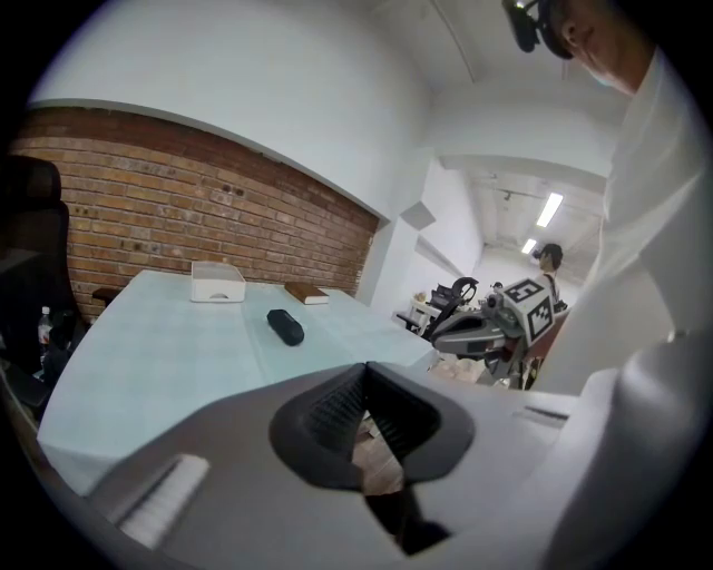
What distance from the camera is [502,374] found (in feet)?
0.700

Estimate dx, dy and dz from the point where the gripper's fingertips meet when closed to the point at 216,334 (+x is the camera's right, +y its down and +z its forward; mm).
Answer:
(-386, 85, 253)

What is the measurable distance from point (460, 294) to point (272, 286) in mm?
1136

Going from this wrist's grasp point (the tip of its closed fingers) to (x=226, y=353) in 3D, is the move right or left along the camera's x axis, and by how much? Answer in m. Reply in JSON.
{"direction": "left", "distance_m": 0.318}

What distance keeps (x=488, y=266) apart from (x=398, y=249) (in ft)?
16.356

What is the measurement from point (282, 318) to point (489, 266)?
239.73 inches

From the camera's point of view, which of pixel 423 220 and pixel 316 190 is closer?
pixel 316 190

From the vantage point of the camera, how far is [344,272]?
135.5cm

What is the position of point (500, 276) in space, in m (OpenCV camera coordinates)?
(4.463, -0.203, 4.309)

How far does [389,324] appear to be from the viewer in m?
0.888

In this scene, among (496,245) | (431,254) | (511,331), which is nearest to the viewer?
(511,331)

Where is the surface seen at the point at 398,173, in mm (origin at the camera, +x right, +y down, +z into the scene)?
(336, -910, 1221)

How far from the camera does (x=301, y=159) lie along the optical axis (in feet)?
2.350

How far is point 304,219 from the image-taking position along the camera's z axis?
3.220ft

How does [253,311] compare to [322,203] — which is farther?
[322,203]

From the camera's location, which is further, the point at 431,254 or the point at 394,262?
the point at 431,254

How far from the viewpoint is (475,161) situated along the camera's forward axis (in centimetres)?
104.2

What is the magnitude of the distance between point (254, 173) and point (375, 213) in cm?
87.8

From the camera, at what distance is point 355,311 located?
940 mm

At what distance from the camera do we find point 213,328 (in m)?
0.375

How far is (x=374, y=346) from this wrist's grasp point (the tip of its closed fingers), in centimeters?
53.5

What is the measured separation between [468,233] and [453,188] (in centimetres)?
144.1

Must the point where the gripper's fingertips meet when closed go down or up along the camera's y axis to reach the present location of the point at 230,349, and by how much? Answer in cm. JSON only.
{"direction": "down", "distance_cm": 10.9}

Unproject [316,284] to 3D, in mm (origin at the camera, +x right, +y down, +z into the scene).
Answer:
(-296, 9, 1205)

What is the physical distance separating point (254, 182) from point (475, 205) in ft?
13.269

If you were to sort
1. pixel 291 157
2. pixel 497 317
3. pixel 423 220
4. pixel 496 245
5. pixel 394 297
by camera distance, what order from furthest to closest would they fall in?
pixel 496 245 > pixel 394 297 > pixel 423 220 > pixel 291 157 > pixel 497 317

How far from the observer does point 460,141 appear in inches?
40.62
